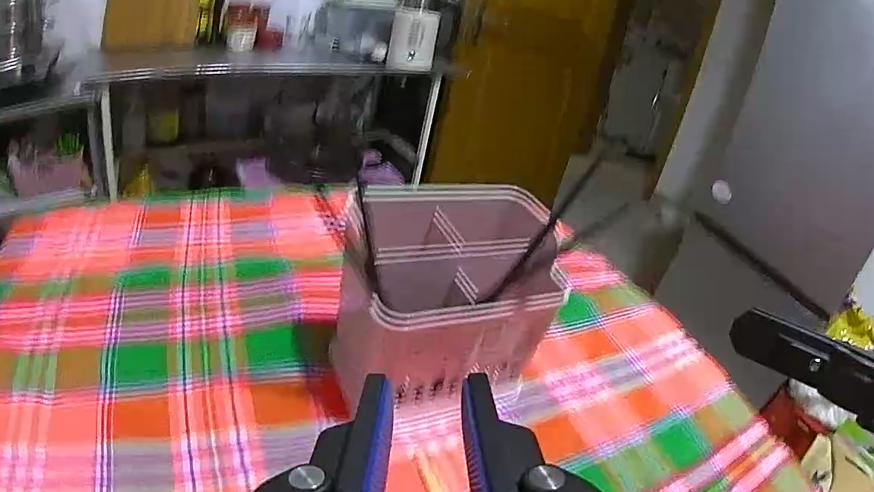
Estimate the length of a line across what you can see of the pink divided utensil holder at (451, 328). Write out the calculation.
Real size ≈ 15.4 cm
Opposite edges: (450, 185), (450, 393)
Size in the image = 393 - 185 = 208 px
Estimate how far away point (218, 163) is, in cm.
150.4
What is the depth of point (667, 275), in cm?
124.5
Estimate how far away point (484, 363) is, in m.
0.33
